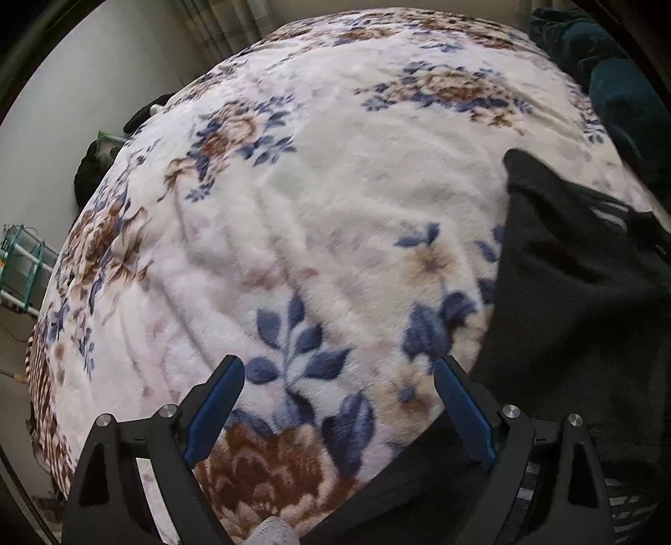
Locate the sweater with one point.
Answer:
(566,294)

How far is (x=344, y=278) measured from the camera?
6.45 inches

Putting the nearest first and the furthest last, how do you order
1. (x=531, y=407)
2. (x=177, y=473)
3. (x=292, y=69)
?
(x=177, y=473) < (x=531, y=407) < (x=292, y=69)

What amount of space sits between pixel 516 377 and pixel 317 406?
4.59 inches

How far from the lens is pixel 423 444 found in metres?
0.117

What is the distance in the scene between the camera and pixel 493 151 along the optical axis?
0.619 ft

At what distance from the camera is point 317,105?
260mm

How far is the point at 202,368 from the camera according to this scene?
15.4 centimetres

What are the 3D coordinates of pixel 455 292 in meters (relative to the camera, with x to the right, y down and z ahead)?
(0.072, 0.005, 0.148)

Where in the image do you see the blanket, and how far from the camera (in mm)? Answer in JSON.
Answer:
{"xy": [335, 189], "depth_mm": 198}

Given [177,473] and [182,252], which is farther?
[182,252]

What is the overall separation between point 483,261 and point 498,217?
44mm

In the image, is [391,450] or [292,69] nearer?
[391,450]

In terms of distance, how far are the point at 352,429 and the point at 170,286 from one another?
0.589 ft

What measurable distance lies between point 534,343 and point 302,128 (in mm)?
287

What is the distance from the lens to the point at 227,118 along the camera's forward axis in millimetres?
285

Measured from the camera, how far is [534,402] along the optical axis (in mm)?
103

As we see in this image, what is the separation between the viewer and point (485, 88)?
0.225 m

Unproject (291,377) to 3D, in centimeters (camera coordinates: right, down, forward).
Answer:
(-2.8, 5.6, 14.3)
